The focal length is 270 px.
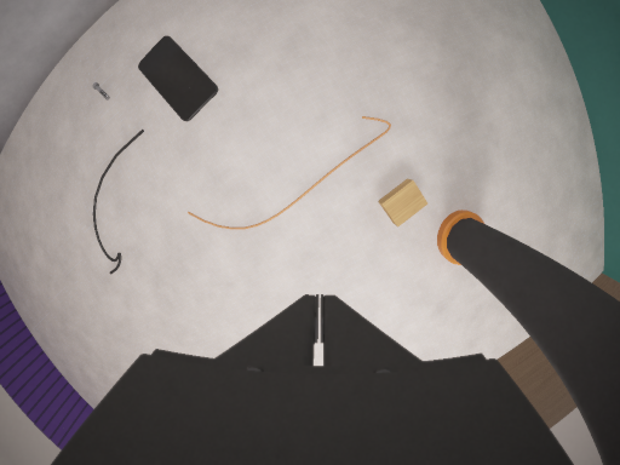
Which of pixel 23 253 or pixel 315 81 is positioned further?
pixel 23 253

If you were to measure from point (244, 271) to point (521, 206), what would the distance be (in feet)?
1.66

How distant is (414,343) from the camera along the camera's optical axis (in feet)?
1.54

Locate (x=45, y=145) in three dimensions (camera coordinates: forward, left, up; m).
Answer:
(0.360, 0.548, 0.179)

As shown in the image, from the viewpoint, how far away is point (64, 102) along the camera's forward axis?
33.9 centimetres

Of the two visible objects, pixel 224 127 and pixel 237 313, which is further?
pixel 237 313

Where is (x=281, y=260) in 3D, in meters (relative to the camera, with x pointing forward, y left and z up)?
(0.423, 0.044, -0.044)

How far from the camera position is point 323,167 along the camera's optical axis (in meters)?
0.38

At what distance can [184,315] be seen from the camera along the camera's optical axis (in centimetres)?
45.4

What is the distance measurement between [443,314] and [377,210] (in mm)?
243

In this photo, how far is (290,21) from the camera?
32.2cm

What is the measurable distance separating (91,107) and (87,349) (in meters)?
0.57

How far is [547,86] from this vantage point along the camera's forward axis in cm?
33.1

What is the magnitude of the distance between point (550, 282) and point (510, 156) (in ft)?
1.01

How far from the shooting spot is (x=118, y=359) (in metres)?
0.50

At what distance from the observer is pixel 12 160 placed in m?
0.36

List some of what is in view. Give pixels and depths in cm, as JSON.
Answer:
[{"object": "phone", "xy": [177, 78], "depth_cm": 33.6}, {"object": "bolt", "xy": [101, 91], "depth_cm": 33.2}, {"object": "block", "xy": [402, 202], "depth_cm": 37.2}]
